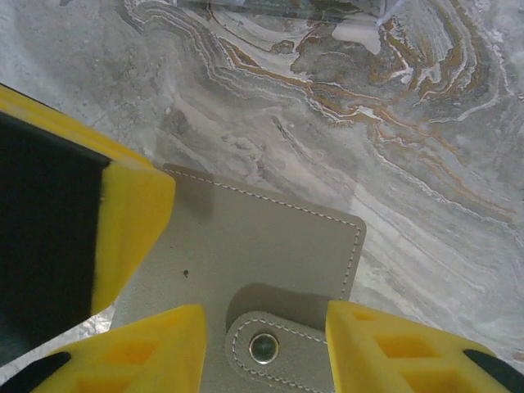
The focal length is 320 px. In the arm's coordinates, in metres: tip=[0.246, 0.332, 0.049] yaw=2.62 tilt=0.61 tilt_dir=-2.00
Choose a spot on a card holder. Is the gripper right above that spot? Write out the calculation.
Card holder: at (246, 237)
Where the gripper would land: (271, 301)
Error right in the picture ≈ -0.009 m
Error up in the picture ≈ 0.025 m
Picture right, in the arm's axes = (cos(yaw), sin(yaw)) = (cos(2.62), sin(2.62)) = (-0.867, 0.498)
Picture up, in the arm's axes = (-sin(yaw), cos(yaw)) = (-0.498, -0.867)
Move = error right * picture right + error up * picture up = -0.009 * (-0.867, 0.498) + 0.025 * (-0.498, -0.867) = (-0.005, -0.026) m
New position = tip + move = (0.246, 0.332) + (-0.005, -0.026) = (0.241, 0.306) m
Length of the move = sqrt((-0.005)^2 + (-0.026)^2) = 0.026 m
Lined up (within 0.02 m)? 0.026 >= 0.02, so no
